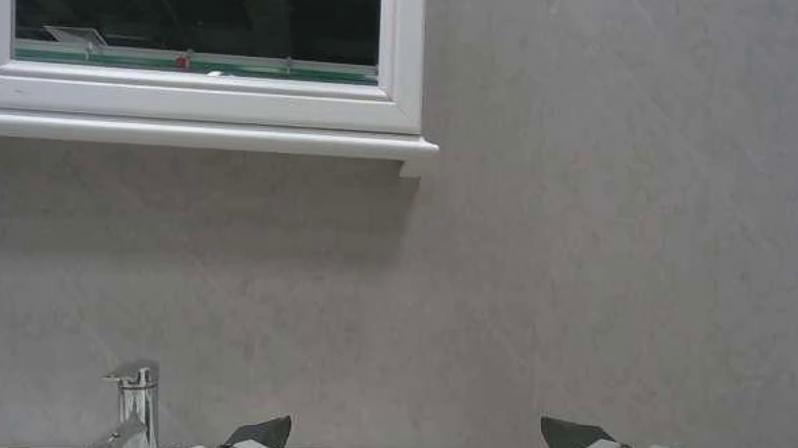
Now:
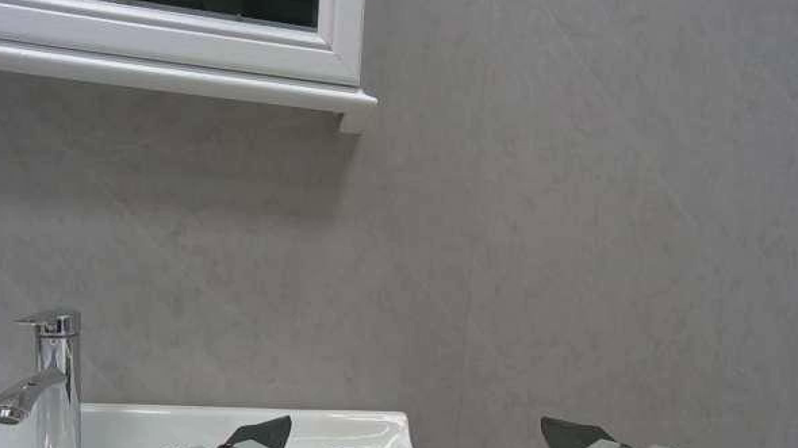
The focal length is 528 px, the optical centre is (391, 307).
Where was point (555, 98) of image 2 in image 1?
[616, 130]
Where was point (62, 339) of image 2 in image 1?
[142, 390]
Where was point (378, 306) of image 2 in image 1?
[442, 348]
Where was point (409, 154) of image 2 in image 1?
[469, 195]
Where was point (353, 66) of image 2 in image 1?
[414, 116]
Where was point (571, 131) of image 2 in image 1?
[634, 163]
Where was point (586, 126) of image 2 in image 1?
[650, 156]
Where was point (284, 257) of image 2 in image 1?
[348, 302]
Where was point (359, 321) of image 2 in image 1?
[423, 363]
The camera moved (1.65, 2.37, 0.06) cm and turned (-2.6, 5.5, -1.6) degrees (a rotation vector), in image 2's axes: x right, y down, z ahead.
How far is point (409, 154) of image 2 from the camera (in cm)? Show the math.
Match in image 1: (469, 195)
Lens distortion: small
With the camera's turn undone = (469, 195) rotated by (2.6, -5.5, 1.6) degrees = (422, 172)
Shift in y = 172 - 154 = 18 px
Pixels from centre = 172 - 307 = -135 px
Depth = (focal length * move down - pixels from centre * move ahead) / shift = (528 * 2.37 - (-135) * 0.06) / 18 = (1251.36 - (-8.1)) / 18 = 1259.46 / 18 = 70.0 cm
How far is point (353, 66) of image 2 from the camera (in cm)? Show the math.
Match in image 1: (414, 116)
Lens distortion: small
With the camera's turn undone = (414, 116) rotated by (2.6, -5.5, 1.6) degrees = (369, 88)
Shift in y = 88 - 66 = 22 px
Pixels from centre = 88 - 307 = -219 px
Depth = (focal length * move down - pixels from centre * move ahead) / shift = (528 * 2.37 - (-219) * 0.06) / 22 = (1251.36 - (-13.14)) / 22 = 1264.5 / 22 = 57.5 cm
